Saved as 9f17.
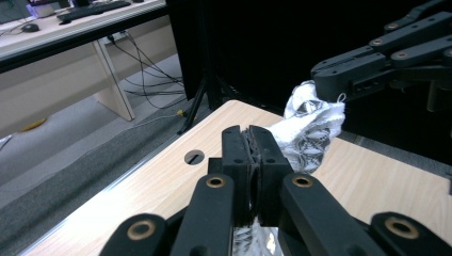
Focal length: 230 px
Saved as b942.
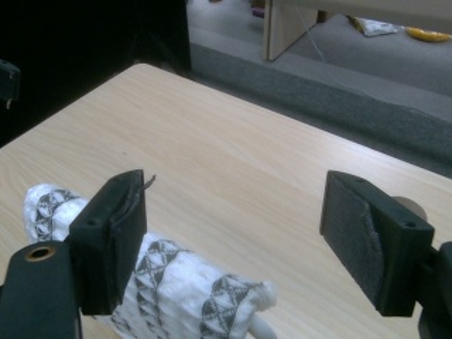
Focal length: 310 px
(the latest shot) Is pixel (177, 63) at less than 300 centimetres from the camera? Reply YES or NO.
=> YES.
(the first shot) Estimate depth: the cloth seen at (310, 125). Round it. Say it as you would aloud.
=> Fourteen centimetres.
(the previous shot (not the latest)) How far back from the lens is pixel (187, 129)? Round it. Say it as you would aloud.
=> One hundred sixty centimetres.
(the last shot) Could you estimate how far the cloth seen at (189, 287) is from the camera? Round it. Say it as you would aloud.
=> Thirteen centimetres.
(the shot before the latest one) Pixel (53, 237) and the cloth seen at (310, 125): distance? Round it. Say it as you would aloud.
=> Fifty-two centimetres.
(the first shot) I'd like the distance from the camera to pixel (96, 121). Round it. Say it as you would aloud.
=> One hundred seventy-eight centimetres.
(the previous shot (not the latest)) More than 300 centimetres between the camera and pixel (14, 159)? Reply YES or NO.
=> NO.
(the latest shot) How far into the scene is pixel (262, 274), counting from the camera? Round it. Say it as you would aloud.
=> Thirty-three centimetres.
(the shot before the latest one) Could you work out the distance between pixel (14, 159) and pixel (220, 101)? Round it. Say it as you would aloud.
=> One hundred forty-four centimetres.
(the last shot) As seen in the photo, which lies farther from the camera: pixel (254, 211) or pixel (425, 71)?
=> Pixel (425, 71).
